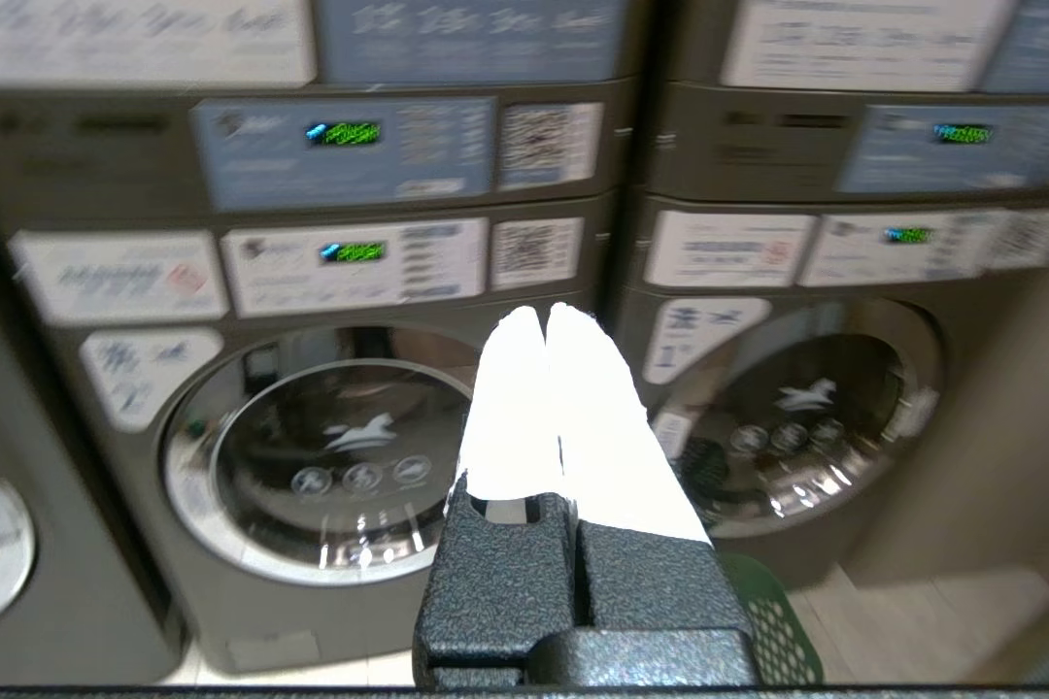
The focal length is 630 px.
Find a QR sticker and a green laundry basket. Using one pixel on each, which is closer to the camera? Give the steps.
QR sticker: at (534, 244), depth ≈ 77.3 cm
Green laundry basket: at (789, 663), depth ≈ 115.0 cm
Comparison: 77.3 < 115.0
Closer to the camera: QR sticker
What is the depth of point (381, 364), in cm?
84.1
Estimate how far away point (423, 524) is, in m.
1.073
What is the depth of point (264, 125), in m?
0.603
